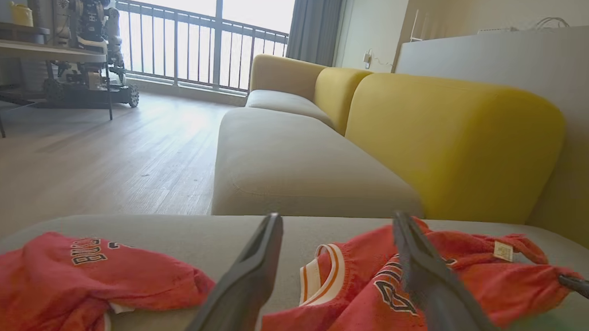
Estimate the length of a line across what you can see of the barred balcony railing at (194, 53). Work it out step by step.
Real size ≈ 71.0 cm
Edge pixels: (189, 82), (203, 15)
Size in the image = √((203 - 189)² + (82 - 15)²) = 68 px
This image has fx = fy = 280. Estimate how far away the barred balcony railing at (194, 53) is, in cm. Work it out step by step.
Distance = focal length · real size / size in the image = 280 · 71.0 / 68 = 292.4 cm
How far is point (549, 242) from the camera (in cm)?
61.5
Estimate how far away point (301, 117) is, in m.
1.474
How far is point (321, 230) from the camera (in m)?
0.443
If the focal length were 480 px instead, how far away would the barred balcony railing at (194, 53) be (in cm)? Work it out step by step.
Distance = focal length · real size / size in the image = 480 · 71.0 / 68 = 501.2 cm
